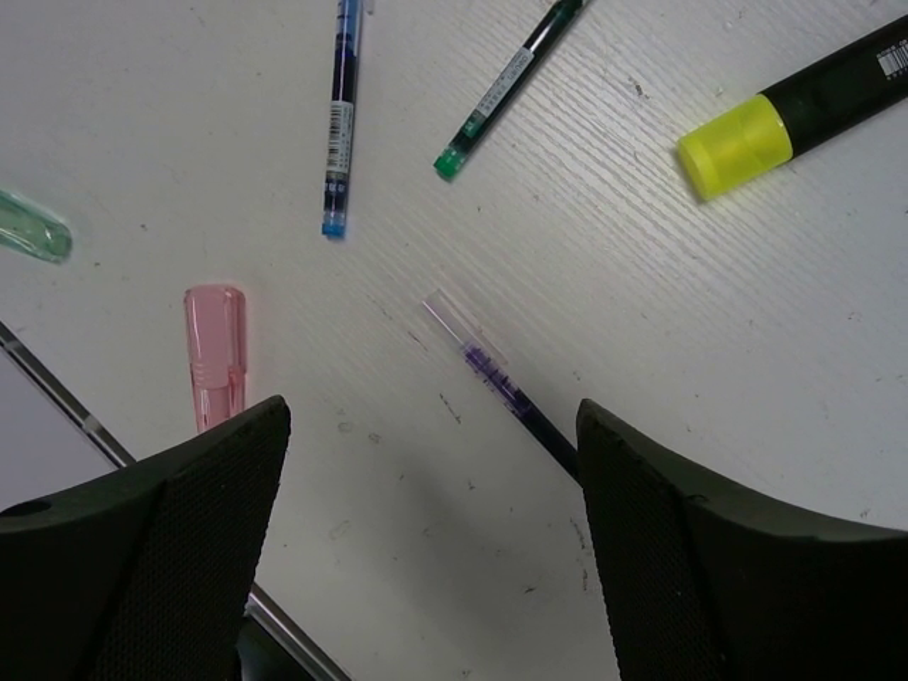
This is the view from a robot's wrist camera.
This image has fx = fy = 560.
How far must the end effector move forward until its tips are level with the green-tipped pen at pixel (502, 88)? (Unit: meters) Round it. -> 0.14 meters.
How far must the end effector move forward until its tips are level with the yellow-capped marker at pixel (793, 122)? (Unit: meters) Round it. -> 0.11 meters.
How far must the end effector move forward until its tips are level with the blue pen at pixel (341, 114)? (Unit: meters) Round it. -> 0.15 meters.
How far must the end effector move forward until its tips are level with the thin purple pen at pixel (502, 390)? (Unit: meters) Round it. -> 0.06 meters.
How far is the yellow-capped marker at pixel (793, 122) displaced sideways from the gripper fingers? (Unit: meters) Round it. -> 0.13 meters to the right.
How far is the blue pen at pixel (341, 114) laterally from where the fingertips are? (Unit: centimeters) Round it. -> 4 centimeters to the left.
